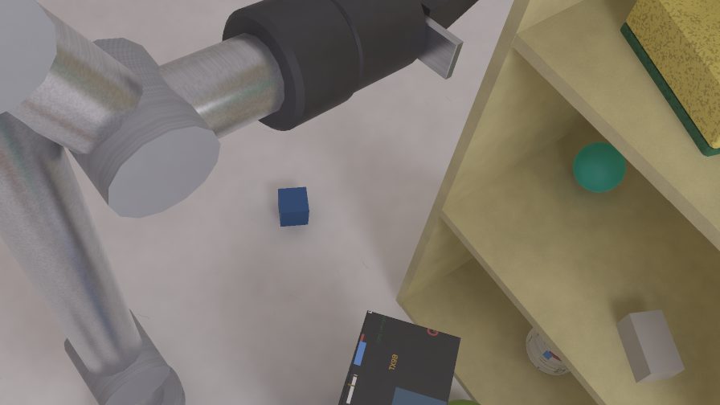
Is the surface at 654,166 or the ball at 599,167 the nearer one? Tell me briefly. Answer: The surface at 654,166 is closer.
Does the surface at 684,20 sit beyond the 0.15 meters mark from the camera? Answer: Yes.
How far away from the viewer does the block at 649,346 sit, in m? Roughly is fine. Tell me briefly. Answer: Somewhere near 0.47 meters.
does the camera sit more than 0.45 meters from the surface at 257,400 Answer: Yes.
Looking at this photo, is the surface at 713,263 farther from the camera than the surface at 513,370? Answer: No.
